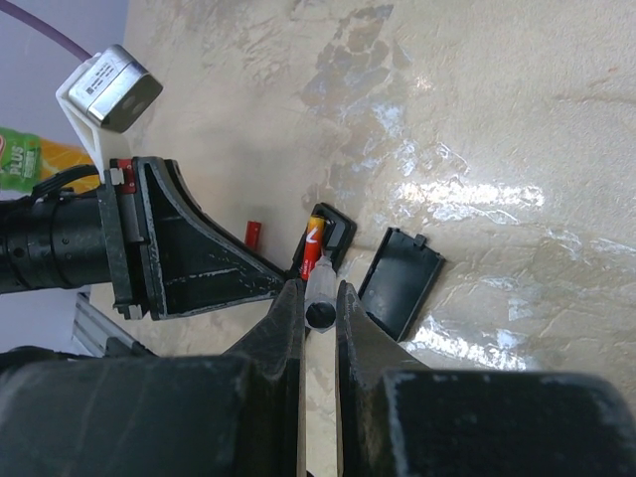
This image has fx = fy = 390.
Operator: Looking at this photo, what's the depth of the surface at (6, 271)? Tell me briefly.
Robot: I'd say 22.4 cm.
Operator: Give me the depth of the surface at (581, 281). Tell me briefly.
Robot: Approximately 16.2 cm.
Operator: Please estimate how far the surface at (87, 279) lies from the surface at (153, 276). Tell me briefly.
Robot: Estimated: 4.6 cm.
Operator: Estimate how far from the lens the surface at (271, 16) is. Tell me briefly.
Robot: Looks like 34.0 cm.
